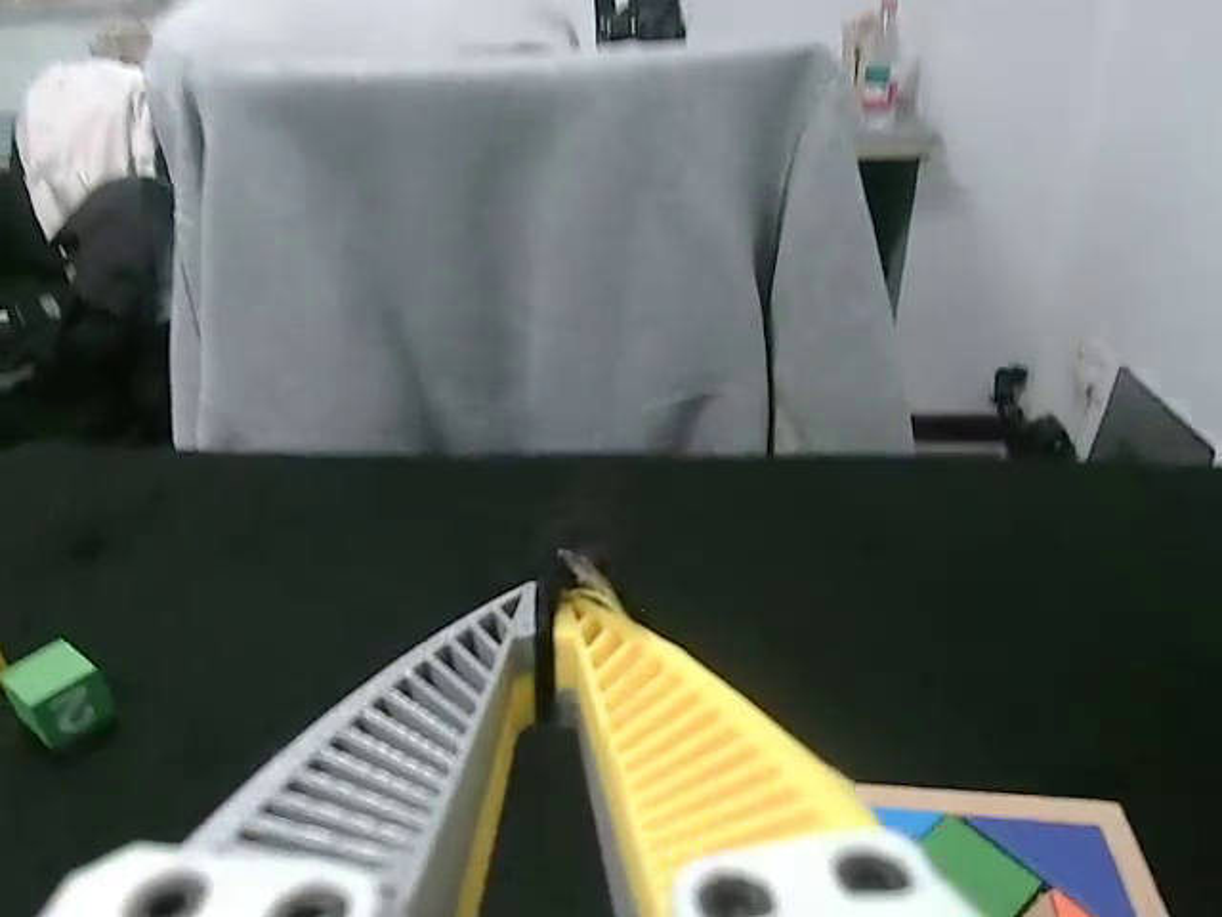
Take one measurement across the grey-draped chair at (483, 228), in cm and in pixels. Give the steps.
Physical span ≈ 54.9 cm
Edge pixels: (176, 228), (869, 228)
Span in pixels = 869 - 176 = 693 px
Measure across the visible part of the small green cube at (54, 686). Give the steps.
Physical span ≈ 4.6 cm
Edge pixels: (35, 652), (83, 737)
Span in pixels = √((83 - 35)² + (737 - 652)²) = 98 px
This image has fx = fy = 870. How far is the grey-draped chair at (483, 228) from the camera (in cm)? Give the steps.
Depth = focal length × physical span / span in pixels = 870 × 54.9 / 693 = 68.9 cm
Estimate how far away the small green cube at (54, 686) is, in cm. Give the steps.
Depth = focal length × physical span / span in pixels = 870 × 4.6 / 98 = 40.8 cm
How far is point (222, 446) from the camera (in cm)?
73.7
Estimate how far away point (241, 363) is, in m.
0.70
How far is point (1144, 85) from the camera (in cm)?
140.4
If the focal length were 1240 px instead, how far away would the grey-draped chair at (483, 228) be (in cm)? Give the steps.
Depth = focal length × physical span / span in pixels = 1240 × 54.9 / 693 = 98.2 cm
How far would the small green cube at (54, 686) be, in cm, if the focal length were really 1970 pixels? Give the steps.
Depth = focal length × physical span / span in pixels = 1970 × 4.6 / 98 = 92.5 cm
